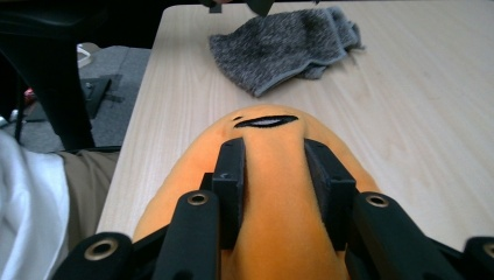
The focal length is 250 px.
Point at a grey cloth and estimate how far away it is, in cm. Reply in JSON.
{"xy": [286, 44], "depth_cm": 29.5}
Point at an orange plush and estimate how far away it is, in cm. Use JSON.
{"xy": [282, 250], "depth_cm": 7.5}
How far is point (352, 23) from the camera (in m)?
0.30
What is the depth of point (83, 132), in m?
0.47
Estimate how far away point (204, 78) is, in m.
0.30
